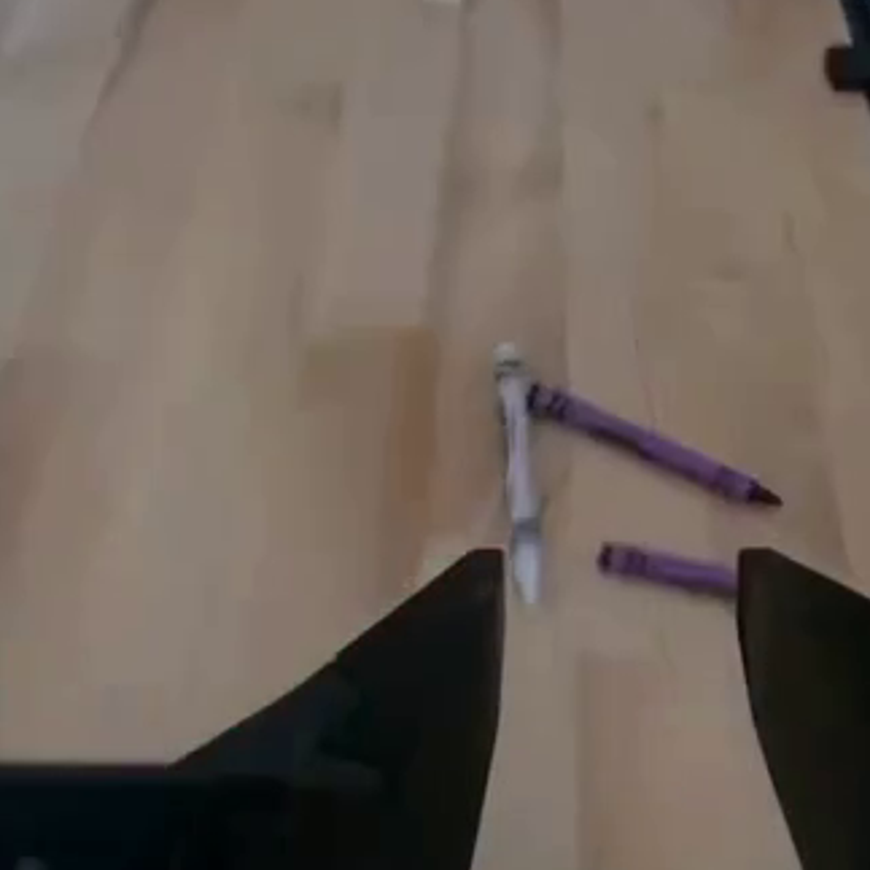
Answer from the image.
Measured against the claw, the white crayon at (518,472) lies left.
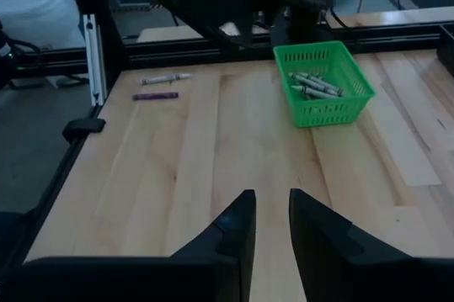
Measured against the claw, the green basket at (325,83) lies right.
